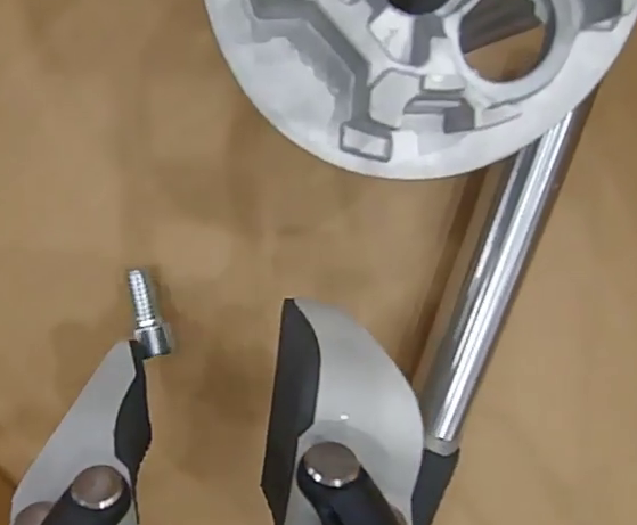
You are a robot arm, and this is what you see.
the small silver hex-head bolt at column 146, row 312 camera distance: 13 cm
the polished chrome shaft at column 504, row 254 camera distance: 14 cm
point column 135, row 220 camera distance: 14 cm
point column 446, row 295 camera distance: 15 cm
